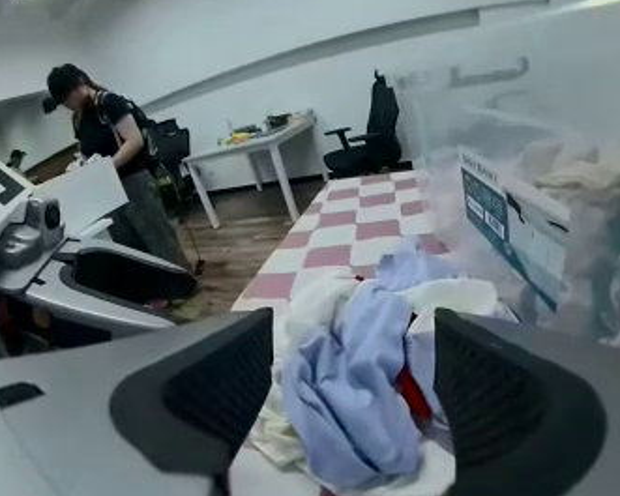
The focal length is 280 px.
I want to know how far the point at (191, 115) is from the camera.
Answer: 3.15 metres
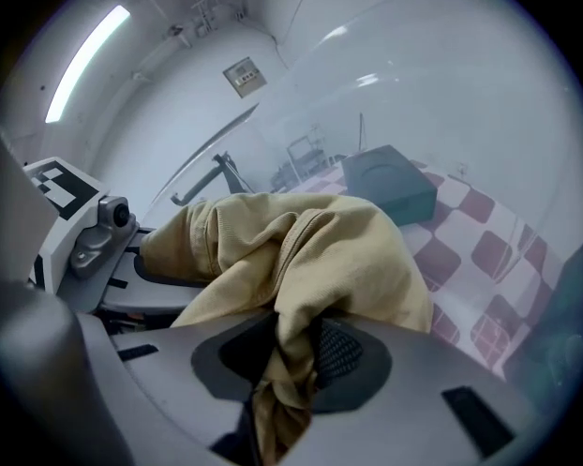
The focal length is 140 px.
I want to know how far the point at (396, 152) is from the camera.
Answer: 0.27 metres
